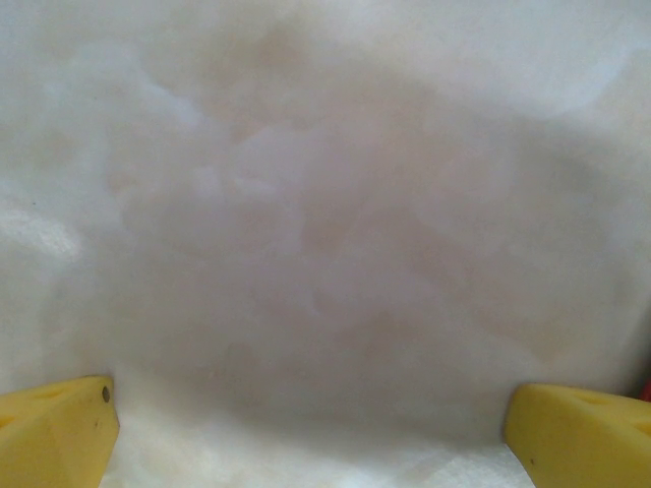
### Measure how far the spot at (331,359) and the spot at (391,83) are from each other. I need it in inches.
2.2

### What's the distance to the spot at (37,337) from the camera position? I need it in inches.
3.4

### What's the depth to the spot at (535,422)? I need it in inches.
3.1

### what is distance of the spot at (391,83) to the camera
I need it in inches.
2.9

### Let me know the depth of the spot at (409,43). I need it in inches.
2.8

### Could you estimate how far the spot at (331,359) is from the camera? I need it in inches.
3.3

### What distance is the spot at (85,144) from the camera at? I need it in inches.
3.1

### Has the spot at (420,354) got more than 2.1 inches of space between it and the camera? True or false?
True

